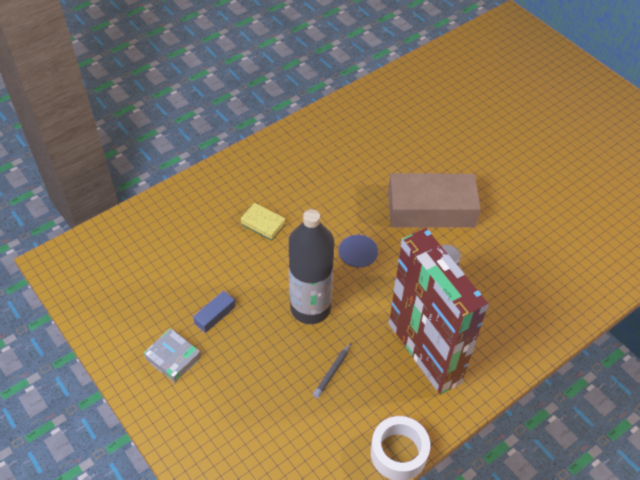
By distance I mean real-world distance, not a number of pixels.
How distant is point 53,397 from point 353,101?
1365 mm

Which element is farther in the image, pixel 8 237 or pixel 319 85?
pixel 319 85

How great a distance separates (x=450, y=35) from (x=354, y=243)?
785mm

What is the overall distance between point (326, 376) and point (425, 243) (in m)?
0.355

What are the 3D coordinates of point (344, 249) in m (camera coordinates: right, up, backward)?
(0.055, -0.021, -1.817)

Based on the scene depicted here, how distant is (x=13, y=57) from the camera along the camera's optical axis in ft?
7.399

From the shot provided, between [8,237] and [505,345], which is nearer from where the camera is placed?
[505,345]

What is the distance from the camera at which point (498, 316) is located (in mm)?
1722

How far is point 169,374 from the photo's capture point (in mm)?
1604

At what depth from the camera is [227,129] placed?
3.318m

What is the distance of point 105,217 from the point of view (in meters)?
1.867

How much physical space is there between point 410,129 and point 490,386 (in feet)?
2.368

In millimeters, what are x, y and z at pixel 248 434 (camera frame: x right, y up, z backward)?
(-137, -373, -1556)

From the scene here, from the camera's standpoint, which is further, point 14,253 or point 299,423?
point 14,253

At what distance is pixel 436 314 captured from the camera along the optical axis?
4.817ft

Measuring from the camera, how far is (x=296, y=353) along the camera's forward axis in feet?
5.455

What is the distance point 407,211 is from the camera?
5.954 ft
